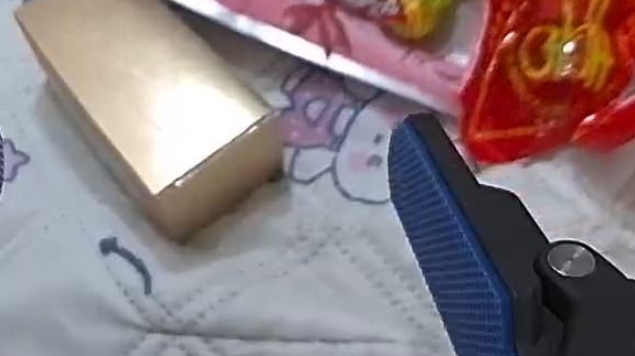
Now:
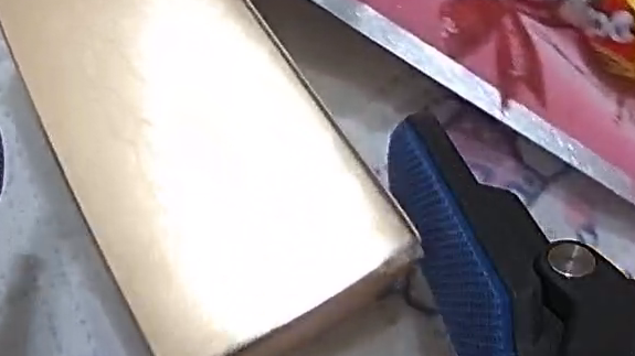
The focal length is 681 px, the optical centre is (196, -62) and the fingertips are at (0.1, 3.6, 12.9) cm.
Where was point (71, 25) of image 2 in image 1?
[82, 45]
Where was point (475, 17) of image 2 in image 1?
[305, 14]
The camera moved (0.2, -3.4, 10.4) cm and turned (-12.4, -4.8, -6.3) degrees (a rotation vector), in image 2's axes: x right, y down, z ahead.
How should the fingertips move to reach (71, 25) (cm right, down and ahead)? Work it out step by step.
In image 1: (82, 45)
Lens distortion: small
With the camera's turn undone = (82, 45) rotated by (12.4, 4.8, 6.3) degrees = (138, -113)
Disparity in y = -113 - 25 = -138 px
Pixels from centre = -113 - (-62) = -51 px
Depth = (focal length · move down - pixels from centre · move ahead) / disparity = (681 · (-3.4) - (-51) · 10.4) / (-138) = (-2315.4 - (-530.4)) / (-138) = -1785 / (-138) = 12.9 cm
Right of the camera = (x - centre x) · depth / focal length = (71 - 196) · 12.9 / 681 = -2.4 cm
Down from the camera = (y - centre y) · depth / focal length = (25 - (-62)) · 12.9 / 681 = 1.6 cm
From the fingertips = (right, down, depth) - fingertips = (-2.4, 1.6, 12.9) - (0.1, 3.6, 12.9) = (-2.5, -2.0, 0.0) cm
Would closing now pinch that exact spot? no
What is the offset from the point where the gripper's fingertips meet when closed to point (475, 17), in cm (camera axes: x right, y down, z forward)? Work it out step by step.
In image 1: (305, 14)
Lens distortion: large, but it has little effect on this depth
With the camera's turn undone = (305, 14) rotated by (12.4, 4.8, 6.3) degrees = (363, -119)
Disparity in y = -119 - 17 = -136 px
Pixels from centre = -119 - (-62) = -57 px
Depth = (focal length · move down - pixels from centre · move ahead) / disparity = (681 · (-3.4) - (-57) · 10.4) / (-136) = (-2315.4 - (-592.8)) / (-136) = -1722.6 / (-136) = 12.7 cm
Right of the camera ≈ 5.6 cm
Down from the camera ≈ 1.6 cm
From the fingertips = (right, down, depth) - fingertips = (5.6, 1.6, 12.7) - (0.1, 3.6, 12.9) = (5.5, -2.0, -0.2) cm
Would closing now pinch that exact spot? no
